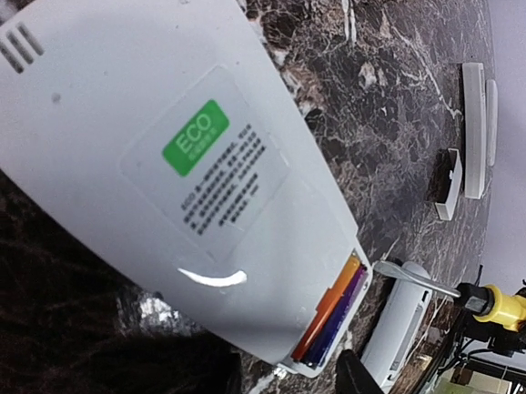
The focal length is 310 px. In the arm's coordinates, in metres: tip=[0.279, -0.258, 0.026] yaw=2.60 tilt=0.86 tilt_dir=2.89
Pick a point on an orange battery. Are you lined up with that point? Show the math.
Orange battery: at (332, 296)
Spot straight below the gripper: (290, 365)
Gap right in the image ≈ 0.018 m
Gap up in the image ≈ 0.020 m
Image right, in the arm's axes = (cos(yaw), sin(yaw)) = (cos(2.60), sin(2.60)) = (-0.857, 0.516)
Image up, in the arm's axes = (-sin(yaw), cos(yaw)) = (-0.516, -0.857)
Move = gap right * image right + gap up * image up = 0.018 * (-0.857, 0.516) + 0.020 * (-0.516, -0.857) = (-0.026, -0.008) m
Target = tip + move = (0.279, -0.258) + (-0.026, -0.008) = (0.253, -0.266) m
Distance to move = sqrt((-0.026)^2 + (-0.008)^2) = 0.027 m
Lined up (within 0.02 m)? 0.027 >= 0.02, so no
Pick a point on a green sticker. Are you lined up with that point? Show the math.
Green sticker: at (205, 127)
Spot straight below the gripper: (290, 365)
Gap right in the image ≈ -0.027 m
Gap up in the image ≈ 0.074 m
Image right, in the arm's axes = (cos(yaw), sin(yaw)) = (cos(2.60), sin(2.60)) = (-0.857, 0.516)
Image up, in the arm's axes = (-sin(yaw), cos(yaw)) = (-0.516, -0.857)
Move = gap right * image right + gap up * image up = -0.027 * (-0.857, 0.516) + 0.074 * (-0.516, -0.857) = (-0.015, -0.077) m
Target = tip + move = (0.279, -0.258) + (-0.015, -0.077) = (0.264, -0.335) m
Distance to move = sqrt((-0.015)^2 + (-0.077)^2) = 0.078 m
Lined up (within 0.02 m)? 0.078 >= 0.02, so no
